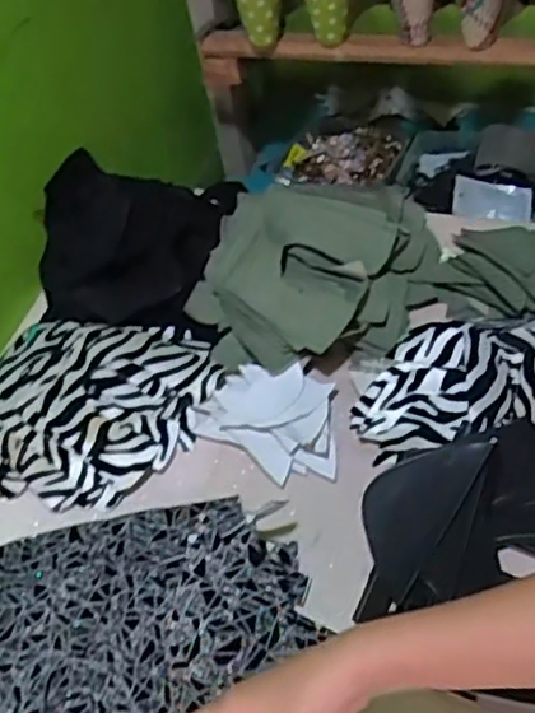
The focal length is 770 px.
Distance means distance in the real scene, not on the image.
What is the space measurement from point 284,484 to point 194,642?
0.156 m

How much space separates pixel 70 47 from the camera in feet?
3.073

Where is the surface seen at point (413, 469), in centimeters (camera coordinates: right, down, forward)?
(11.2, 8.7, 59.0)

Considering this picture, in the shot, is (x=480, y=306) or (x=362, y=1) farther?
(x=362, y=1)

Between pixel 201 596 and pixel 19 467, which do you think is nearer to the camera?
pixel 201 596

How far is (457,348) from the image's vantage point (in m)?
0.692

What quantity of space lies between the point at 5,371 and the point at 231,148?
592 millimetres

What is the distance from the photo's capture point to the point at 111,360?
74.5 centimetres

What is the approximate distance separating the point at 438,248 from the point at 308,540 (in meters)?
0.369

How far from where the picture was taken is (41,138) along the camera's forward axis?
2.822 feet

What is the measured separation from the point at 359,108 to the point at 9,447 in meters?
0.882

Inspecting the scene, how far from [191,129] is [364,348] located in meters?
0.555

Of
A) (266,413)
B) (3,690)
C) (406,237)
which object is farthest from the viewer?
(406,237)

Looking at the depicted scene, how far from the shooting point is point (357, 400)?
70.1 centimetres

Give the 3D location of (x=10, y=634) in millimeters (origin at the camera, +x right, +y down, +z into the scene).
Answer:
(-192, 209, 584)

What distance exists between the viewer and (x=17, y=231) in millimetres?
830

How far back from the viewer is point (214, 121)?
1.167m

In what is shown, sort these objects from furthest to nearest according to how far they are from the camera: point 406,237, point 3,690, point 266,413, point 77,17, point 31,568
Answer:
1. point 77,17
2. point 406,237
3. point 266,413
4. point 31,568
5. point 3,690

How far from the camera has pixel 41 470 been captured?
68.0 centimetres

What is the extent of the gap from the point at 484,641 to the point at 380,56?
747 mm

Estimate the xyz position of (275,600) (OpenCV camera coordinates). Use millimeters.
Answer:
(6, 179, 566)

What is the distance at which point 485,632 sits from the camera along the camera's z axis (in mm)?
395

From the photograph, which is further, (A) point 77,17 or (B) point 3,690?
(A) point 77,17
